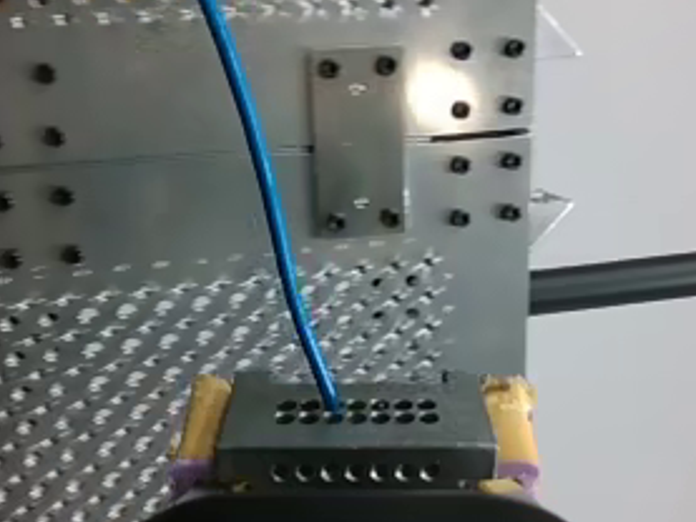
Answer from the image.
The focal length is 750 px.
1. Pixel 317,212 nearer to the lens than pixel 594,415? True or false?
true
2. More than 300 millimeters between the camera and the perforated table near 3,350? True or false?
true
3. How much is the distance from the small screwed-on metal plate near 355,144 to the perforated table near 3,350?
218 millimeters
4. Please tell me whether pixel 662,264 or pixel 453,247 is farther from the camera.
pixel 662,264
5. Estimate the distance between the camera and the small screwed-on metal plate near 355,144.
408 millimeters
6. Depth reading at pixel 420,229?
429 millimeters
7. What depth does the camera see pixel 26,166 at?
386 millimeters
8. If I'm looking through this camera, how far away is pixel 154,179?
397 millimeters
